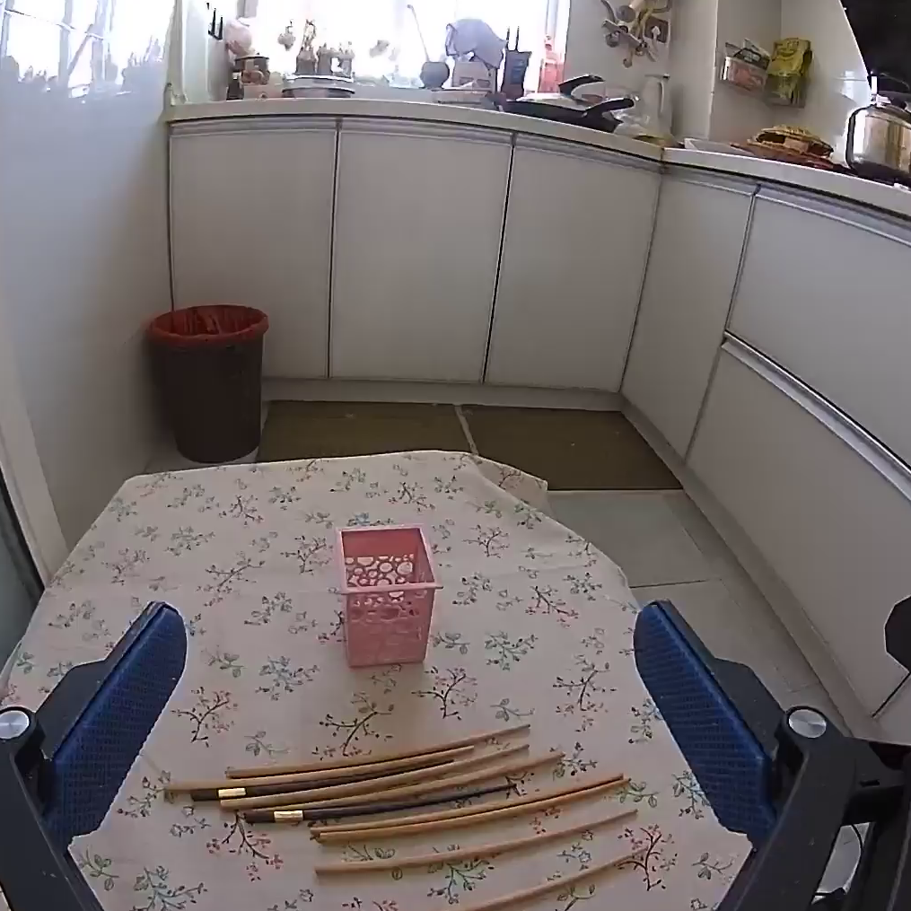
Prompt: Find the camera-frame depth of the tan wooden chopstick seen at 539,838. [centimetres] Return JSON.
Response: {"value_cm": 31.5}

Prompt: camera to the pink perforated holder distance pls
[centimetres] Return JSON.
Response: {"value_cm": 47.3}

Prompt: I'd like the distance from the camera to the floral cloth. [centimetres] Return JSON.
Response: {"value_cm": 25.4}

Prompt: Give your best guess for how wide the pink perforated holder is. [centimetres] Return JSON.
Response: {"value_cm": 6.8}

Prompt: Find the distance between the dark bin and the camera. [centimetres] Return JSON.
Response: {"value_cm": 101.6}

